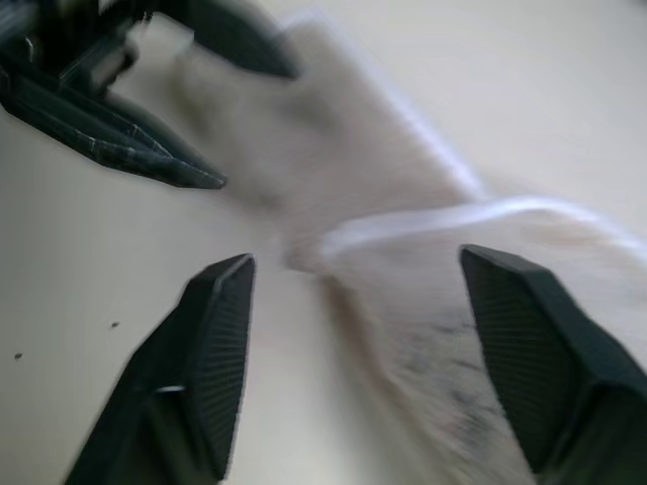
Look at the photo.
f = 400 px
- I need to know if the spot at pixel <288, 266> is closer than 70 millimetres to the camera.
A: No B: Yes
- A
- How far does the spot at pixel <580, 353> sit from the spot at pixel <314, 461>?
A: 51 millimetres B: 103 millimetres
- B
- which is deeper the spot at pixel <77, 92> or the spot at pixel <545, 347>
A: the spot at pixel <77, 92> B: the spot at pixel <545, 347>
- A
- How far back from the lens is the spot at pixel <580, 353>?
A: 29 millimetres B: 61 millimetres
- B
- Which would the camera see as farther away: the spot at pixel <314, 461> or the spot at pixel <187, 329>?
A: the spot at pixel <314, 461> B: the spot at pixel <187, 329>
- A
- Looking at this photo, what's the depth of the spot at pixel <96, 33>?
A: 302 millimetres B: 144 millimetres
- B
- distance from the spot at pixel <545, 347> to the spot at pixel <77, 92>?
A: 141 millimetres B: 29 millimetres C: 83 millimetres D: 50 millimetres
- A
